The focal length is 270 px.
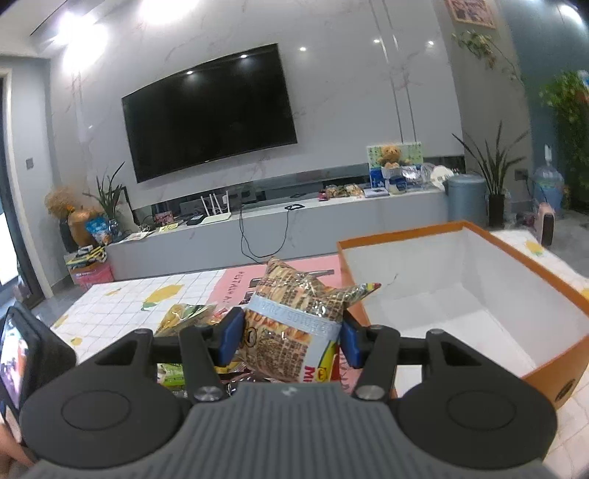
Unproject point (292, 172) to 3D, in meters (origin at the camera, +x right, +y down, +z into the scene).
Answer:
(0.013, -0.491, 1.761)

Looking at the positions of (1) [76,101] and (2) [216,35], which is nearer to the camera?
(2) [216,35]

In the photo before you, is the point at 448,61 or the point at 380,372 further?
the point at 448,61

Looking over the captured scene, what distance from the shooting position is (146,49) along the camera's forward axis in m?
1.46

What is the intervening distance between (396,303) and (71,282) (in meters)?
2.86

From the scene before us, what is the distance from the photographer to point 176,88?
4.927 ft

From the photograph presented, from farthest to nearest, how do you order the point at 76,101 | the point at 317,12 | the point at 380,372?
1. the point at 76,101
2. the point at 317,12
3. the point at 380,372

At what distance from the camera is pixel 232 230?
165.4 cm

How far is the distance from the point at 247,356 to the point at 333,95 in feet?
5.80

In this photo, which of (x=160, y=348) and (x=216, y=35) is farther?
(x=216, y=35)

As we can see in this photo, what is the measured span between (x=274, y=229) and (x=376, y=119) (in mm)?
967

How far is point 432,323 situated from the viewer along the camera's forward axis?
1.090ft

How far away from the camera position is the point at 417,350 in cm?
8.4

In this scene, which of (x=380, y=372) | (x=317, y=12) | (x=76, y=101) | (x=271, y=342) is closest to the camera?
(x=380, y=372)

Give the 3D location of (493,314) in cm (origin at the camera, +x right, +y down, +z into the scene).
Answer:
(28.4, 9.3, 30.2)

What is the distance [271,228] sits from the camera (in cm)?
163.0

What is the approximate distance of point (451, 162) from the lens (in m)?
1.62

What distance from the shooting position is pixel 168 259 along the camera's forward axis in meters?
1.77

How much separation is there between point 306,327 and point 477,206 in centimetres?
154.2

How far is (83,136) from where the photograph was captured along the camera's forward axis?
5.645 feet

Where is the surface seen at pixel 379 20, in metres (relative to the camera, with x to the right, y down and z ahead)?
(0.594, -1.521, 1.300)

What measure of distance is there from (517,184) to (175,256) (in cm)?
262.6

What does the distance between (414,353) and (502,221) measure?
196.7 centimetres
